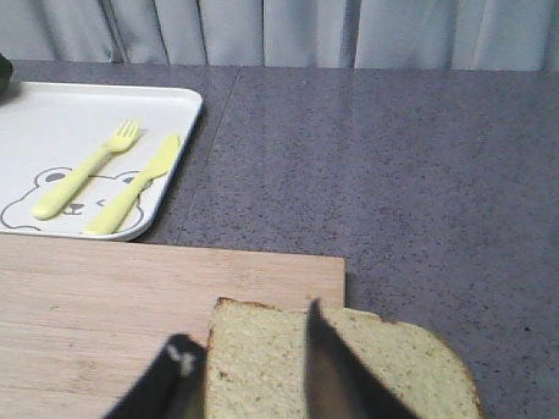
* **greater camera distance (the surface at (115, 225), the surface at (123, 171)):** The surface at (123, 171)
* **the surface at (216, 233) distance to camera:** 46.4 centimetres
* **sensor-to-surface at (353, 285) distance:** 42.0 centimetres
* **the surface at (388, 258) depth:** 44.3 centimetres
* **spatial distance the surface at (115, 225) to the surface at (416, 265):** 22.5 centimetres
* **depth at the surface at (416, 265):** 43.7 centimetres
